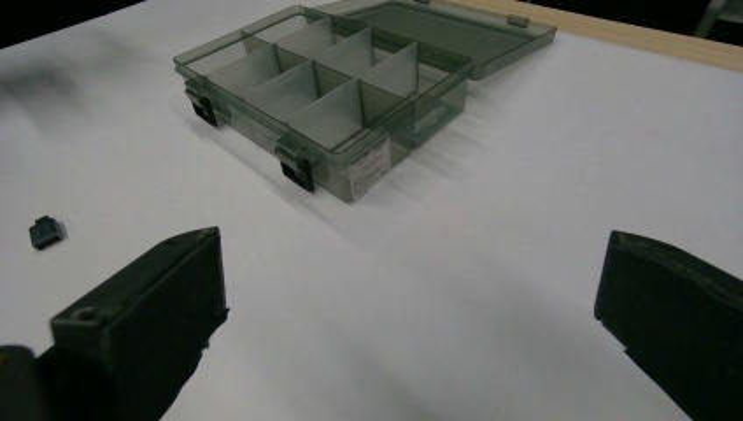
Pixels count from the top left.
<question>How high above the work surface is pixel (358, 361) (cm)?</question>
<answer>It's 0.0 centimetres up.</answer>
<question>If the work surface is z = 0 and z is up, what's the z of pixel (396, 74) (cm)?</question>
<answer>It's 2.9 centimetres up.</answer>
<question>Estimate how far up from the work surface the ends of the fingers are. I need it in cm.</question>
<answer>The tips are 8.2 centimetres up.</answer>
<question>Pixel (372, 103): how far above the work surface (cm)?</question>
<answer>It's 2.8 centimetres up.</answer>
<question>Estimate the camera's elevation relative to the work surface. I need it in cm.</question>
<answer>The camera is at 17.0 centimetres.</answer>
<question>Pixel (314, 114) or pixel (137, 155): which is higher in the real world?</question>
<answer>It's pixel (314, 114).</answer>
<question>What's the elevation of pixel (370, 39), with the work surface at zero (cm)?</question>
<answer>Its height is 3.4 centimetres.</answer>
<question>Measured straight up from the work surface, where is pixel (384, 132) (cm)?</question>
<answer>Its height is 3.6 centimetres.</answer>
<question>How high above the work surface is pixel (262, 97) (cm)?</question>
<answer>Its height is 3.6 centimetres.</answer>
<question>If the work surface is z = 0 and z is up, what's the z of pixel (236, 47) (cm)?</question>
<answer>It's 3.3 centimetres up.</answer>
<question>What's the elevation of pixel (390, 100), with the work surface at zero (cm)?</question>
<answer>Its height is 3.5 centimetres.</answer>
